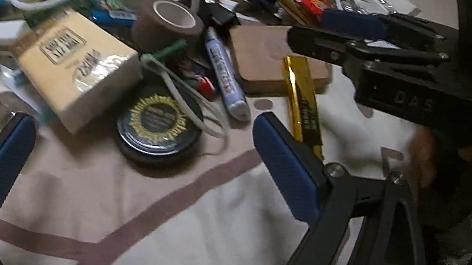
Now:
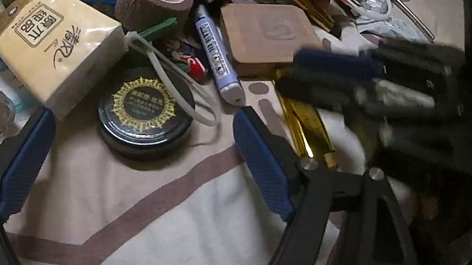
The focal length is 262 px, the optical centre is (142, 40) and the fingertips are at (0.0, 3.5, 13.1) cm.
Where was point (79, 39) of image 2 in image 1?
[98, 61]
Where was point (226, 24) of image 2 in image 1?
[234, 46]
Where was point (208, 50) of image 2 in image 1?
[217, 69]
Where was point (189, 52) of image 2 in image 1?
[199, 71]
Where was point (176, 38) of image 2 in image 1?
[188, 58]
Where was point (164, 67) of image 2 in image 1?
[177, 85]
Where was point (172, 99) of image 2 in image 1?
[184, 114]
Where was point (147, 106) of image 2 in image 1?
[160, 120]
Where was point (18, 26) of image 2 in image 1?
[43, 45]
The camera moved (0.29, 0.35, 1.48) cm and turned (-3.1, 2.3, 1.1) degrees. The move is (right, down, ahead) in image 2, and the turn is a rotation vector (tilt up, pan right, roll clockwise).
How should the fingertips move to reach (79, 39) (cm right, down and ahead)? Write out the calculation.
Same point in image 1: (98, 61)
Lens distortion: small
Corrected for the turn = (98, 61) rotated by (3.1, -2.3, -1.1) degrees = (88, 48)
Shift in x = 88 − 79 = 9 px, too small to triangulate
Depth ≈ 12.1 cm
Right of the camera = (x − centre x) × depth ÷ focal length = (79 − 142) × 12.1 ÷ 262 = -2.9 cm
Down from the camera = (y − centre y) × depth ÷ focal length = (39 − 40) × 12.1 ÷ 262 = 0.0 cm
Offset = (right, down, depth) − fingertips = (-2.9, 0.0, 12.1) − (0.0, 3.5, 13.1) = (-2.9, -3.5, -1.0) cm
Would closing now pinch that exact spot? no
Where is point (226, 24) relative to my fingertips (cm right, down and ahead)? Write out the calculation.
Same point in image 1: (234, 46)
Lens distortion: small
Corrected for the turn = (234, 46) rotated by (3.1, -2.3, -1.1) degrees = (222, 30)
Shift in y = 30 − 24 = 6 px, too small to triangulate
Depth ≈ 17.8 cm
Right of the camera ≈ 6.0 cm
Down from the camera ≈ -1.1 cm
Offset = (right, down, depth) − fingertips = (6.0, -1.1, 17.8) − (0.0, 3.5, 13.1) = (6.0, -4.6, 4.7) cm
Would closing now pinch that exact spot? no
